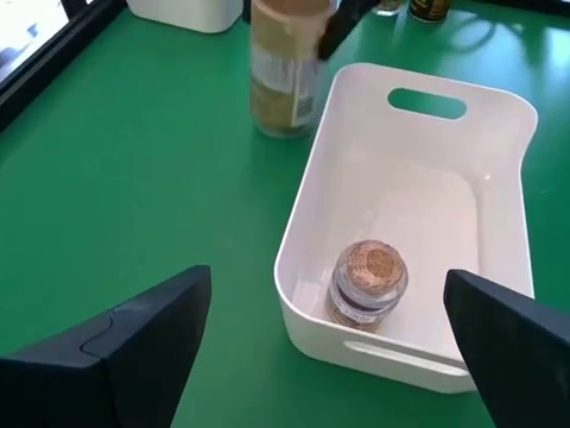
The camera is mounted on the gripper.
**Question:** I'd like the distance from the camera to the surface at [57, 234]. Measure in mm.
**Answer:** 280

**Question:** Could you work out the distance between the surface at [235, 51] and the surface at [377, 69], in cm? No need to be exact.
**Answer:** 20

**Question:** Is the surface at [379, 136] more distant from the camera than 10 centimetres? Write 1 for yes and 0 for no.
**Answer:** 1

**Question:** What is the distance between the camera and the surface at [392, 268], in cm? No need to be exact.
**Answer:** 20

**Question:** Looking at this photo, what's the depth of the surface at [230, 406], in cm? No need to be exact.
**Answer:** 22

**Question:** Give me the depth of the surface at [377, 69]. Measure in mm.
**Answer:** 274

